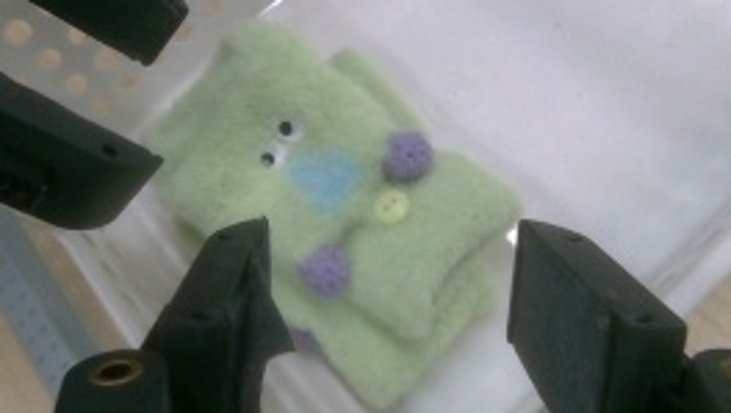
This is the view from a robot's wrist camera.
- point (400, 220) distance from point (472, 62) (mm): 91
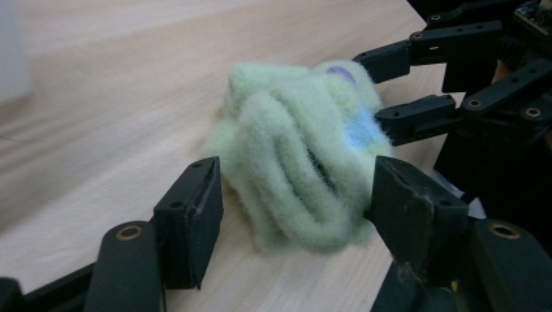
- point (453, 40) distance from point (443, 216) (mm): 145
